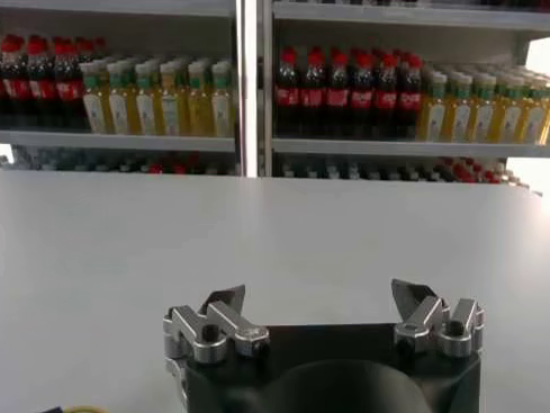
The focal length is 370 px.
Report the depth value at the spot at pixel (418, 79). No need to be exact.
roughly 102 centimetres
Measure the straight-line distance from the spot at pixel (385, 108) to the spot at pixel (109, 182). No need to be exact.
roughly 78 centimetres
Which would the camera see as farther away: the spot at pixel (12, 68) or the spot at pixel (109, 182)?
the spot at pixel (12, 68)
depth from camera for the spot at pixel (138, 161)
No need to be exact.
roughly 138 centimetres
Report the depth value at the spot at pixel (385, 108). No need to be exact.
roughly 105 centimetres
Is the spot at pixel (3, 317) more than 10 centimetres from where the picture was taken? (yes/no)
yes
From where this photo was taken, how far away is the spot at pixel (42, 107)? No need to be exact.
roughly 113 centimetres
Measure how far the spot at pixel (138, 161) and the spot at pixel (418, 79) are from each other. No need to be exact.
roughly 98 centimetres
